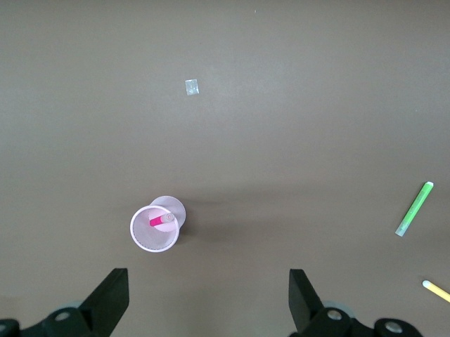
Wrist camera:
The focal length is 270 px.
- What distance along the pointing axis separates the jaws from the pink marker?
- 31.7 cm
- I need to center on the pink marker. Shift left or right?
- left
